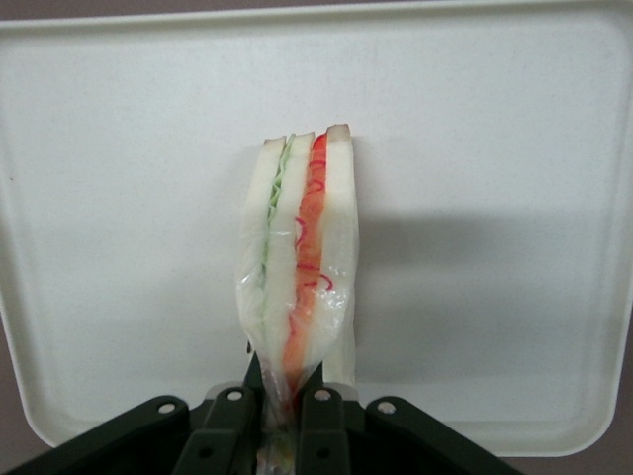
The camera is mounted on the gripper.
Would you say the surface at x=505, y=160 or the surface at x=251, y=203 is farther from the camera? surface at x=505, y=160
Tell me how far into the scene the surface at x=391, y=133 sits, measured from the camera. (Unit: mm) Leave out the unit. 212
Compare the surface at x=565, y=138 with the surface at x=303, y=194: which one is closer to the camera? surface at x=303, y=194
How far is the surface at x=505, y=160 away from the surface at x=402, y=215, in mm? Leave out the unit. 64
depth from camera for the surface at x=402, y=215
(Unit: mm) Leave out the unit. 222
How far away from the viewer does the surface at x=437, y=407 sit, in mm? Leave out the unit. 249
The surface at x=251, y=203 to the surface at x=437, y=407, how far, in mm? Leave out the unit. 185
